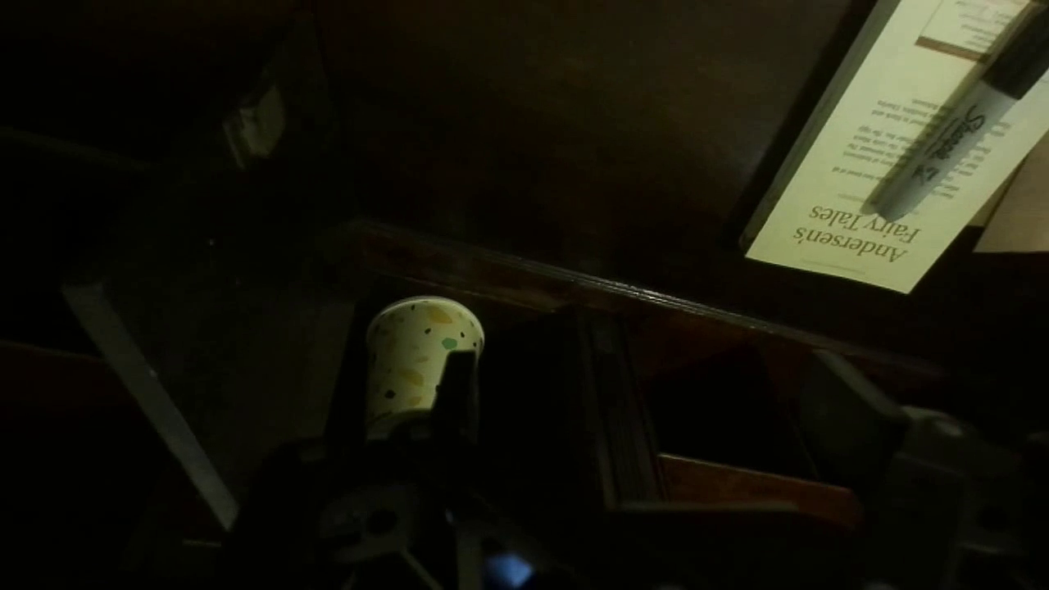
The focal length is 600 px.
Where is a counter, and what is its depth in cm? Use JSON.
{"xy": [558, 138], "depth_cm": 36.0}
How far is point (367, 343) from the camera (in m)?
0.420
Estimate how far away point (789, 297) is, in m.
0.458
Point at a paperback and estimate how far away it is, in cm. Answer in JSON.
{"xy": [869, 138], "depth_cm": 34.7}
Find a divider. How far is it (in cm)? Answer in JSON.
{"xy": [619, 410], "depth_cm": 37.2}
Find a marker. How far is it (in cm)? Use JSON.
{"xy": [942, 144], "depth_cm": 33.9}
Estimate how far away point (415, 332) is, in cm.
40.2
